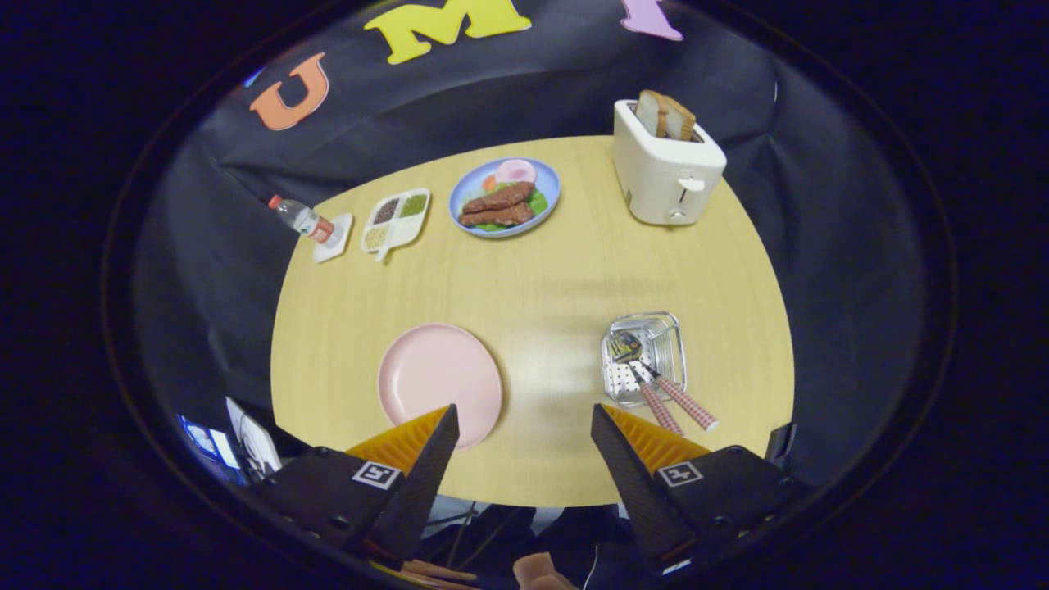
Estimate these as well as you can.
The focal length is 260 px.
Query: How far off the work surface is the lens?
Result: About 14.4 in
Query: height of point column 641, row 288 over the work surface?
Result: About 0.0 in
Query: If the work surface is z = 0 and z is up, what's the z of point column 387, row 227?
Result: About 0.8 in
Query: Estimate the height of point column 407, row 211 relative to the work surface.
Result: About 0.7 in
